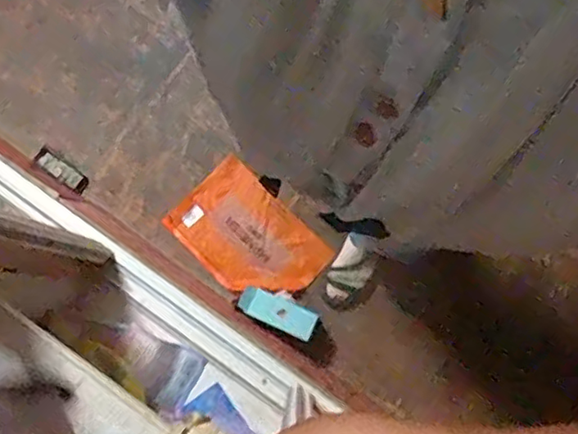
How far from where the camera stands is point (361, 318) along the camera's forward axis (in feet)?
4.20

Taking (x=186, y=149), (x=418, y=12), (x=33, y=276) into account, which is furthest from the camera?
(x=186, y=149)

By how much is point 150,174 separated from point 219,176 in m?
0.17

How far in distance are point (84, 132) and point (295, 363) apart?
74.2cm

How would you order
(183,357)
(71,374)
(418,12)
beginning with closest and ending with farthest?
(418,12) → (71,374) → (183,357)

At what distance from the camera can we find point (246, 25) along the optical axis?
27.9 cm

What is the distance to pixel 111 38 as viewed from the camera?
1.41 meters

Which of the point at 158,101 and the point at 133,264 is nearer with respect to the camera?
the point at 133,264

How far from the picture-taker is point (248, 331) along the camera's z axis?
123.6 centimetres

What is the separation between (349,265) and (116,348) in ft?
1.74

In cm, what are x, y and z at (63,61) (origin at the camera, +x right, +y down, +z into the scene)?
(-53.6, -36.9, 138.9)

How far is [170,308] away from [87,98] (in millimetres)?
588

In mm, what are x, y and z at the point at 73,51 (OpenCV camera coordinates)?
(-513, -392, 1389)

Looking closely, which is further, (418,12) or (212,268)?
(212,268)

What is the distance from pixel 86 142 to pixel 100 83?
14.8 cm

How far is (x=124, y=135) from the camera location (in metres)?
1.42

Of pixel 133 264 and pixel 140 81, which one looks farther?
pixel 140 81

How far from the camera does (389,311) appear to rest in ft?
4.24

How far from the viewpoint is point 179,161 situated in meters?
1.42

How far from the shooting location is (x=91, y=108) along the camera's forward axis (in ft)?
4.65

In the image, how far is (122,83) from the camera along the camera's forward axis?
1432mm

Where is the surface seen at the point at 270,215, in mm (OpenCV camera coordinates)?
(-43, -3, 1361)

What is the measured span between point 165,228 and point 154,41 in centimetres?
46.8
